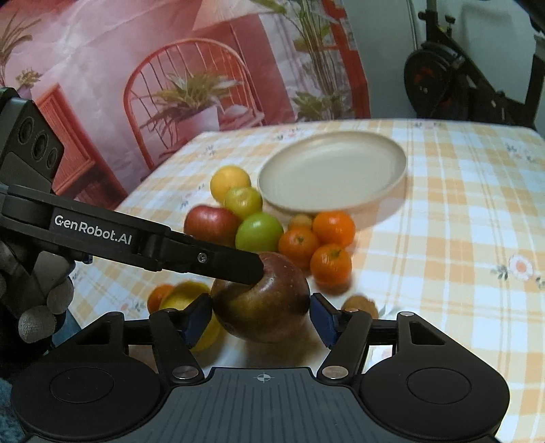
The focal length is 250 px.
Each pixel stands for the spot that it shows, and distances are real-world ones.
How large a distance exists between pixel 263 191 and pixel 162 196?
258 millimetres

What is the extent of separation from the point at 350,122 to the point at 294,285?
433mm

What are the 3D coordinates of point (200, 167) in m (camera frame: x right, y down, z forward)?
(-0.126, -0.149, 0.514)

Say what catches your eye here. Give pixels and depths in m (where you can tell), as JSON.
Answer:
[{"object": "yellow fruit", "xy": [184, 296], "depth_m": 0.166}, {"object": "small brown fruit", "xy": [361, 304]}]

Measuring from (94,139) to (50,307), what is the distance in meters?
0.718

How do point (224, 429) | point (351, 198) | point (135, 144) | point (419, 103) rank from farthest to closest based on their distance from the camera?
1. point (419, 103)
2. point (135, 144)
3. point (351, 198)
4. point (224, 429)

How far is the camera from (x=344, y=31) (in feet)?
2.339

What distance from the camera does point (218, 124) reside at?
0.762 m

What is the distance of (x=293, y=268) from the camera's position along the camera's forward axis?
144 mm

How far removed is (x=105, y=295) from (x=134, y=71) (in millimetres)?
636

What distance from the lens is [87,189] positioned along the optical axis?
67.1 centimetres

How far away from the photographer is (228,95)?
72.5 centimetres

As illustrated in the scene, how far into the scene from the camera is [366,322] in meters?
0.084

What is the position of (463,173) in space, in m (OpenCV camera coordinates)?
(0.261, -0.083, 0.241)

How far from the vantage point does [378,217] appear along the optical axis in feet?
0.819

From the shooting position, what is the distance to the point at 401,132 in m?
0.362

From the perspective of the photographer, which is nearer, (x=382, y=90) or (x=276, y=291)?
(x=276, y=291)

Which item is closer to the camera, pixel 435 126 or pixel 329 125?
pixel 435 126
